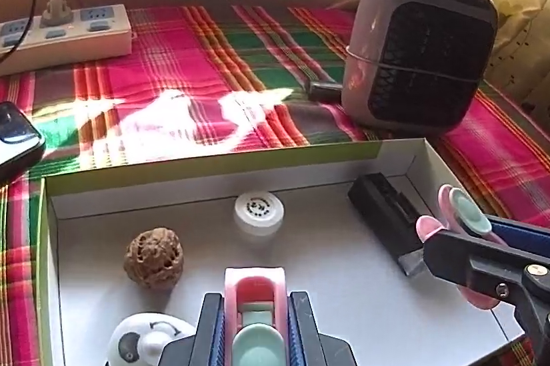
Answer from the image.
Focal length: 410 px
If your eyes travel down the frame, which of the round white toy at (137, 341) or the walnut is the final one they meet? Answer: the round white toy
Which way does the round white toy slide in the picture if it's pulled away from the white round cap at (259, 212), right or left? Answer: left
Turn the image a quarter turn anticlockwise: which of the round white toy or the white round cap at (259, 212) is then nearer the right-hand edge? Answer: the round white toy
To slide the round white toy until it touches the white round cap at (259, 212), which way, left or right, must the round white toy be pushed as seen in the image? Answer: right
